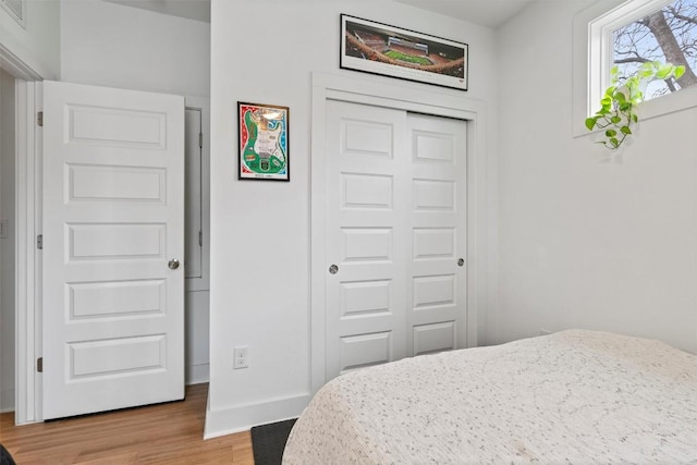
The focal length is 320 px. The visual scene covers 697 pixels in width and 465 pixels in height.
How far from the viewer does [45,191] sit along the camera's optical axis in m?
1.91

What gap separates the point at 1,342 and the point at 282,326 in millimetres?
1759

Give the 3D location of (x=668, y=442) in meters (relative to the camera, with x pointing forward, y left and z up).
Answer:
(0.75, -0.74, -0.49)

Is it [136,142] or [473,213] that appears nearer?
[136,142]

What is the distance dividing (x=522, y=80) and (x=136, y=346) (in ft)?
10.6

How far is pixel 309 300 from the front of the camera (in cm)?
202

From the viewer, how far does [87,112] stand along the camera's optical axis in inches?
78.2

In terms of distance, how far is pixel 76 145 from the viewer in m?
1.96

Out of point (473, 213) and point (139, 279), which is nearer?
point (139, 279)

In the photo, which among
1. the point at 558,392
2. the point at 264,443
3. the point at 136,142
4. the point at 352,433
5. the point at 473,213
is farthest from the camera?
the point at 473,213

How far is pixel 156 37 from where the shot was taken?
7.43ft

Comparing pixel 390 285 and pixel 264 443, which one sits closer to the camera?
pixel 264 443

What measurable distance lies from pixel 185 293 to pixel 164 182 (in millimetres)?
814

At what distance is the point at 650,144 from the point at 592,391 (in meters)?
1.34

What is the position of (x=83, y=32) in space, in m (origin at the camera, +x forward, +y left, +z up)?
(2.11, 1.75, 1.32)

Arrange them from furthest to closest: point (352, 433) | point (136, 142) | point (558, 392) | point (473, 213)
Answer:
point (473, 213) → point (136, 142) → point (558, 392) → point (352, 433)

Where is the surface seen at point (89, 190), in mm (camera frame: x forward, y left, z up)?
(1995, 1609, 264)

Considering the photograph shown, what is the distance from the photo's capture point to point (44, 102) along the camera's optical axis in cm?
191

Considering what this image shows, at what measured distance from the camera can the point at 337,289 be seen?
2111mm

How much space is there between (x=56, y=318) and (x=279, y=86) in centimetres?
194

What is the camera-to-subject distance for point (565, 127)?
201 cm

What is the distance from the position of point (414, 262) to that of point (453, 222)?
18.2 inches

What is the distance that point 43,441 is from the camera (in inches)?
67.9
